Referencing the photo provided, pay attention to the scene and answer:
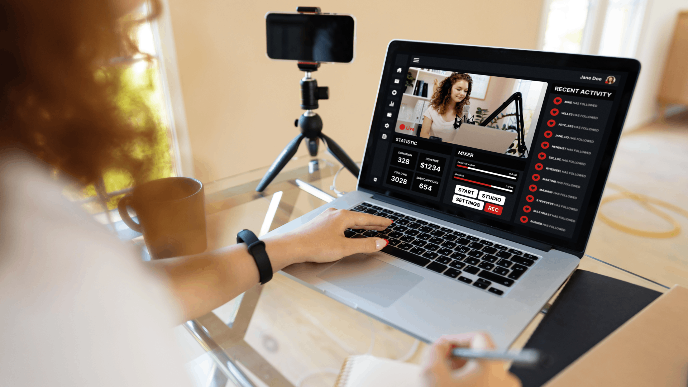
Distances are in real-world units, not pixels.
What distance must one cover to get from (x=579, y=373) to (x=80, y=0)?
1.65 ft

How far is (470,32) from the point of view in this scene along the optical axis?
2.37m

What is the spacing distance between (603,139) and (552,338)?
0.32 meters

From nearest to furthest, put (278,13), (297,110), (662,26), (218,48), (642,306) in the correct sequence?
(642,306), (278,13), (218,48), (297,110), (662,26)

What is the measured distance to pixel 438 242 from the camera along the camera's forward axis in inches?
26.4

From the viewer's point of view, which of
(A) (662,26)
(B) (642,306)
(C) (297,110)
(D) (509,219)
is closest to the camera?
(B) (642,306)

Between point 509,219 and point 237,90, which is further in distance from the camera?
point 237,90

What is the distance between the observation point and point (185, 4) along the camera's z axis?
4.13ft

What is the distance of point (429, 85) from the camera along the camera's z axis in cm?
76

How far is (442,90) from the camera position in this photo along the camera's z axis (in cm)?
74

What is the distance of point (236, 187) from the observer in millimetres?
1020

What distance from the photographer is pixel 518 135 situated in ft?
2.21

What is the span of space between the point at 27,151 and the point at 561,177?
674mm

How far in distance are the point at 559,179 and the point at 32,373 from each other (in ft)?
2.30

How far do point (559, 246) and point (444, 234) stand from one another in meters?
0.18

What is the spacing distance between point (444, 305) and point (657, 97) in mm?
4898

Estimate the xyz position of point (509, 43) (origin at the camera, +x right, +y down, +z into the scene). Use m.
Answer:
(1.11, -1.02, 2.66)

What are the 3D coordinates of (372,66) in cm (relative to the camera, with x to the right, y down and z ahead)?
(15, -65, 201)

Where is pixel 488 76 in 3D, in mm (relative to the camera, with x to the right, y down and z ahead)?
(258, -209, 703)

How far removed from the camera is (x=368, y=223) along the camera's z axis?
688 mm

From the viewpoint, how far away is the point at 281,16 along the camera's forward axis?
94cm

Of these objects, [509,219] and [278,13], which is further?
[278,13]

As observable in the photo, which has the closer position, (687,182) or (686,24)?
(687,182)
